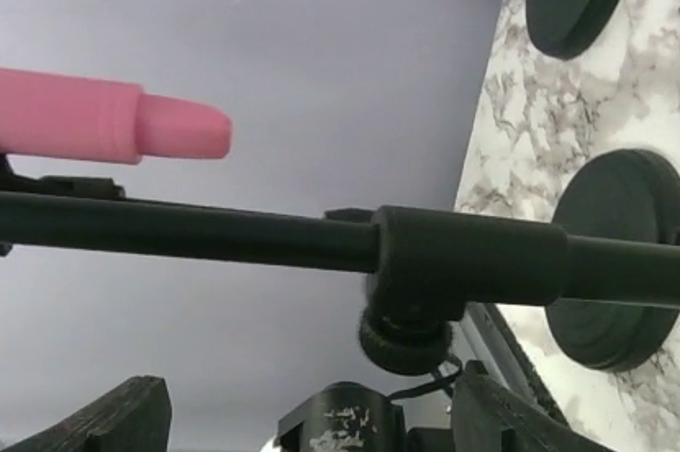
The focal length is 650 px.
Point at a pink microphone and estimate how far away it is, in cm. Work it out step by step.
Pixel: (56, 107)
Opposite edges: (13, 153), (22, 71)
Apparent span = √((22 - 13)² + (153 - 71)²) = 82 px
True span ≈ 3.1 cm
Distance from the camera = focal length × true span / apparent span = 650 × 3.1 / 82 = 24.6 cm
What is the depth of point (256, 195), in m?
0.62
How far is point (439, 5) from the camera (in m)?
0.55
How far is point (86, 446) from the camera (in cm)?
9.9
